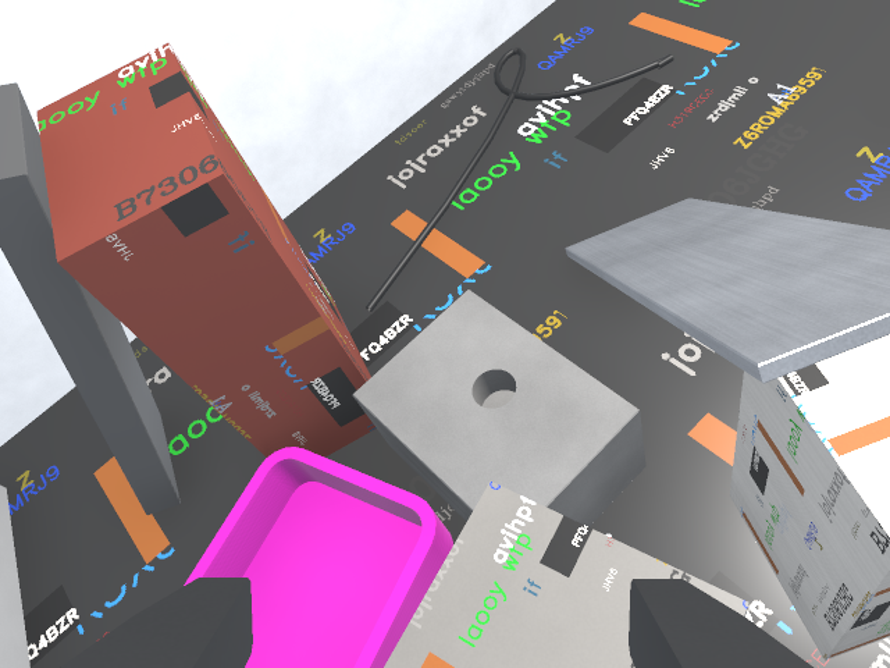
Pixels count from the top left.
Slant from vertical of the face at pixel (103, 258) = 0 degrees
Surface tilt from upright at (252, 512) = 1 degree
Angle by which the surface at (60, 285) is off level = 90 degrees
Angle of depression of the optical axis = 52 degrees
